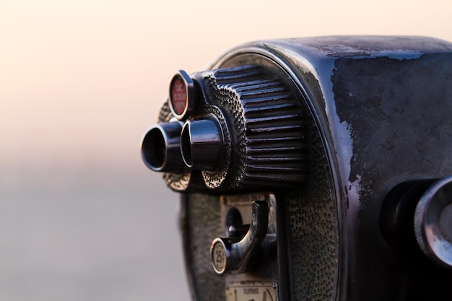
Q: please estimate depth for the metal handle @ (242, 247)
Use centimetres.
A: 101.7 centimetres.
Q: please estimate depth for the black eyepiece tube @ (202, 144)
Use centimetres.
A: 98.6 centimetres.
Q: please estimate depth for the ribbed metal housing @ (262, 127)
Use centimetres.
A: 97.0 centimetres.
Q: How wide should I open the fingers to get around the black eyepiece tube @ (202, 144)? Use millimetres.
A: 40 millimetres.
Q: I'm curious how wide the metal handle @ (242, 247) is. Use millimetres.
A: 32 millimetres.
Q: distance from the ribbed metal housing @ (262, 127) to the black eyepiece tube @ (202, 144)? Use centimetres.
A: 5.1 centimetres.
